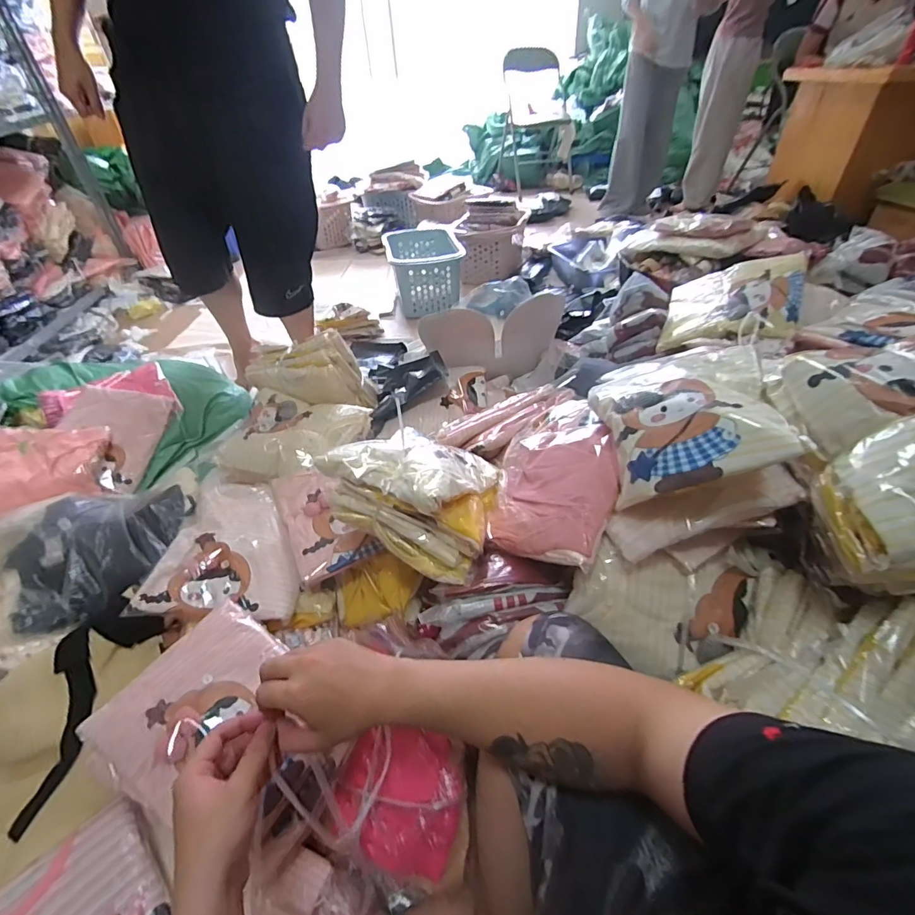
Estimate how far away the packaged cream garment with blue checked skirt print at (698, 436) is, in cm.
53.7
